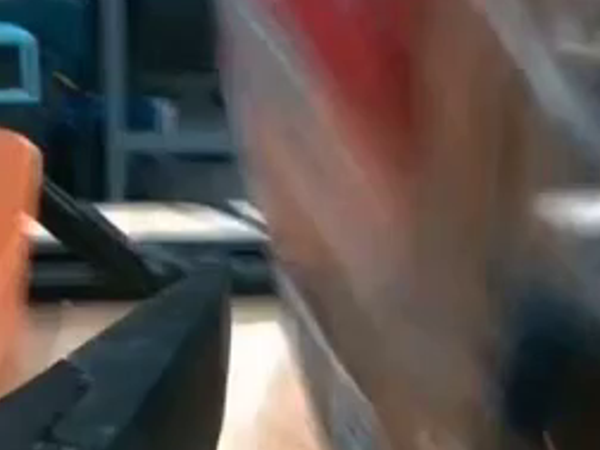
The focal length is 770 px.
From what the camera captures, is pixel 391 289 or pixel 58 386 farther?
pixel 391 289

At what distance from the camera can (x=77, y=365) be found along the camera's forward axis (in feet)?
0.241

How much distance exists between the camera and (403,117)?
0.276 feet

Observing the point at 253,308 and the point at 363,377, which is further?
the point at 253,308

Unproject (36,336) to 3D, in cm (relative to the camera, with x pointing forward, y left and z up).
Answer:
(46.8, 15.8, -6.6)

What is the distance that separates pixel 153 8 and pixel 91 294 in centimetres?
226.1

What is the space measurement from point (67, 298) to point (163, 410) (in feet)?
1.487

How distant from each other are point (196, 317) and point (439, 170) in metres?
0.031

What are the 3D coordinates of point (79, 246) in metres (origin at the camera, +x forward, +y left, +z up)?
(0.495, 0.141, -0.013)

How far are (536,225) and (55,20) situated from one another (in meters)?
2.443

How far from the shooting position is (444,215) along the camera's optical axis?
0.084m

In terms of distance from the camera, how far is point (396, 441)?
3.74 inches

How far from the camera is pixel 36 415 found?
0.064 metres

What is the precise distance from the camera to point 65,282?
0.502m

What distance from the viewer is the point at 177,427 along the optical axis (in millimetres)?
79

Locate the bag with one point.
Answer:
(367,63)

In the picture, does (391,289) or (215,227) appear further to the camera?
(215,227)

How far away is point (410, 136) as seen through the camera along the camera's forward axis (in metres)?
0.084
